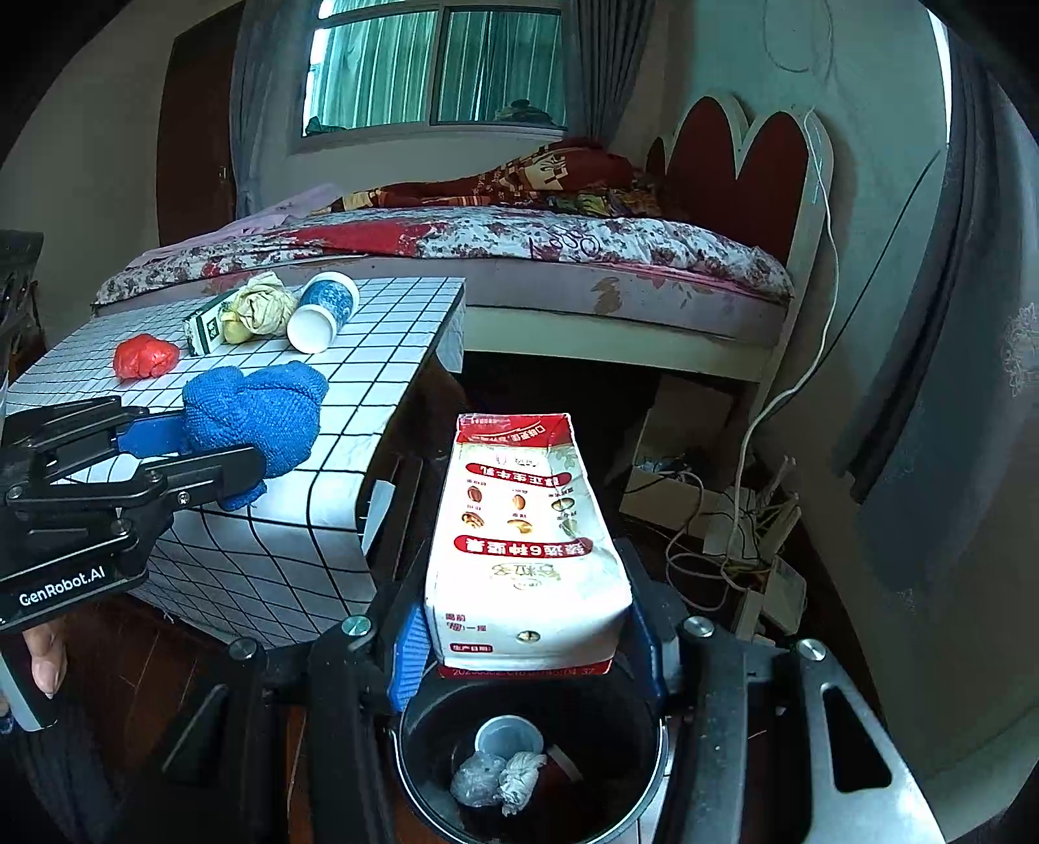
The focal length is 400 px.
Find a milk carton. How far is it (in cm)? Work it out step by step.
Pixel: (526, 539)
Endpoints: (432, 543), (614, 544)
Size in pixels = √((614 - 432)² + (544 - 543)²) = 182 px
True size ≈ 4.8 cm
Distance = focal length × true size / size in pixels = 400 × 4.8 / 182 = 10.5 cm
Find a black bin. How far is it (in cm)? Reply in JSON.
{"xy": [416, 728], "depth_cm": 31.1}
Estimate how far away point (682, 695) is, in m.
0.063
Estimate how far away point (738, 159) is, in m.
0.803
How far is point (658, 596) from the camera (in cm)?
8.8
